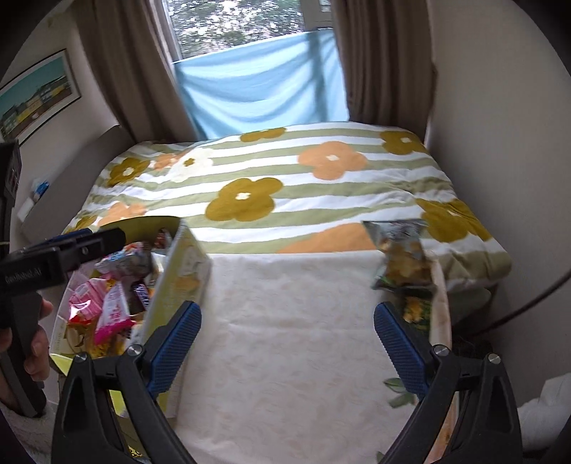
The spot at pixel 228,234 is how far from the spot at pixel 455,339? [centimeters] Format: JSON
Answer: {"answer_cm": 86.3}
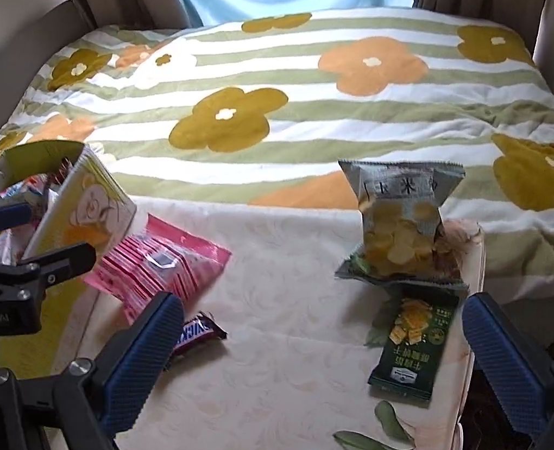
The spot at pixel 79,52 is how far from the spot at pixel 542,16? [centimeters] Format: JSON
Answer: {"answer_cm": 192.9}
